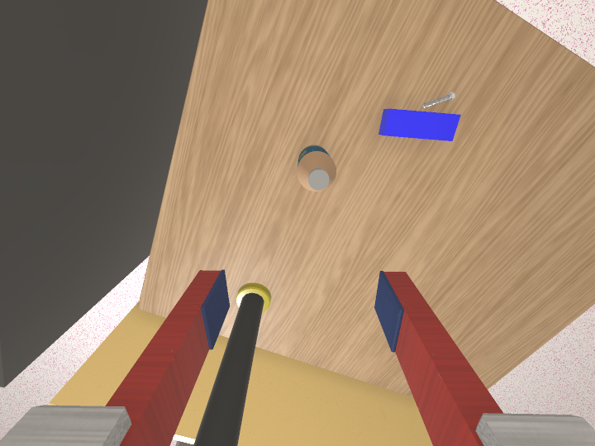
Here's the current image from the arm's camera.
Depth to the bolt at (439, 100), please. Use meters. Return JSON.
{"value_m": 0.430}

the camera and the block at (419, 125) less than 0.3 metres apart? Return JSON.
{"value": false}

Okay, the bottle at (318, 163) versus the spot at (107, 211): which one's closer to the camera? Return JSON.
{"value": "bottle at (318, 163)"}

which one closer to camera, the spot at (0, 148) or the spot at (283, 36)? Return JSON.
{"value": "spot at (0, 148)"}

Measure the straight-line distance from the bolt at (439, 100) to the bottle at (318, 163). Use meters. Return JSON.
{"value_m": 0.270}

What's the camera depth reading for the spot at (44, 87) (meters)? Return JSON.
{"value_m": 0.301}

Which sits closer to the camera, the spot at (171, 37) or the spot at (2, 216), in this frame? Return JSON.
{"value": "spot at (2, 216)"}

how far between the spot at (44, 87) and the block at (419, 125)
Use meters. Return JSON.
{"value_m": 0.550}

